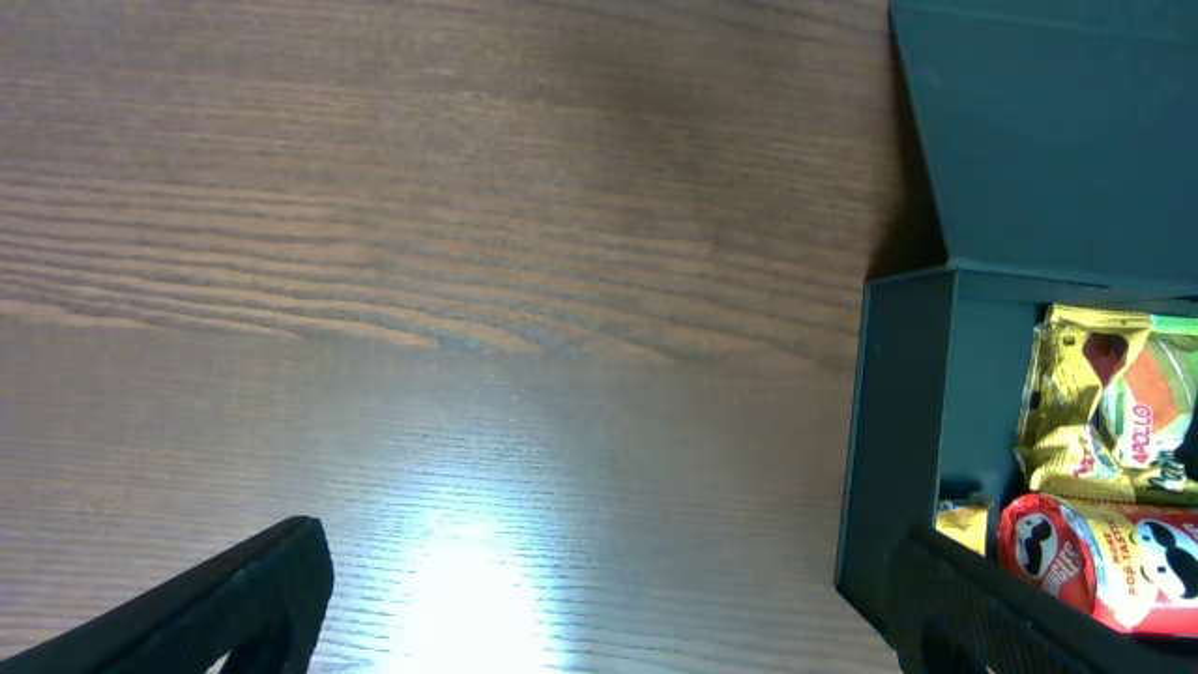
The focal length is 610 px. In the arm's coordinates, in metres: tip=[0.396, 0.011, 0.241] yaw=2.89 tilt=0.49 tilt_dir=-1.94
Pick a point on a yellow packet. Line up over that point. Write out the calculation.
Yellow packet: pixel (963, 515)
Spot straight below the gripper: (572, 410)
Gap right in the image ~ 0.210 m
Gap up in the image ~ -0.052 m
Image right, in the arm's axes = (cos(yaw), sin(yaw)) = (cos(2.89), sin(2.89)) = (-0.969, 0.249)
Image up, in the arm's axes = (-sin(yaw), cos(yaw)) = (-0.249, -0.969)
Move = gap right * image right + gap up * image up = 0.210 * (-0.969, 0.249) + (-0.052) * (-0.249, -0.969) = (-0.191, 0.103) m
Goal = tip + move = (0.396, 0.011) + (-0.191, 0.103) = (0.205, 0.114) m
Length of the move = sqrt((-0.191)**2 + 0.103**2) = 0.217 m
Lined up already (within 0.02 m)? 0.217 >= 0.02, so no
